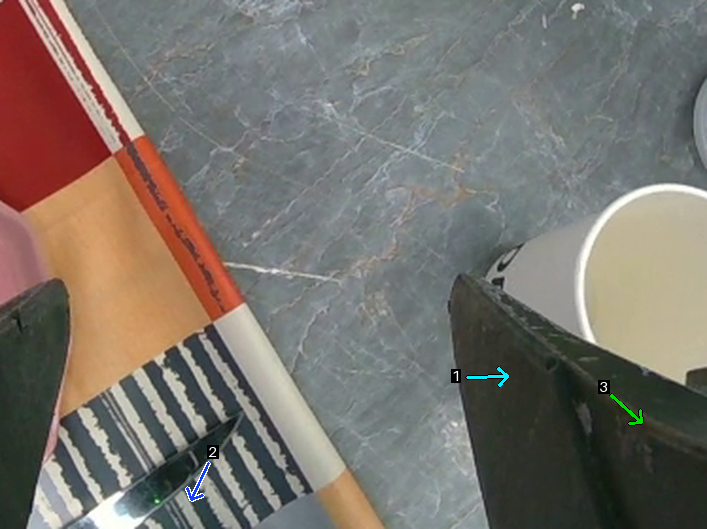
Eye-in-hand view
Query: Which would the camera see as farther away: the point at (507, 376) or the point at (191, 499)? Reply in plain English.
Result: When the point at (507, 376) and the point at (191, 499) are compared by camera distance, the farther is the point at (191, 499).
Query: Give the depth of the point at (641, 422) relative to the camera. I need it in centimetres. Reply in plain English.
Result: The z-distance from the camera to the point at (641, 422) is 8.3 centimeters.
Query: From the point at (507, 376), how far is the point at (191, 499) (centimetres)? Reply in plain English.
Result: The point at (191, 499) lies at a distance from the point at (507, 376) of about 26.4 centimeters.
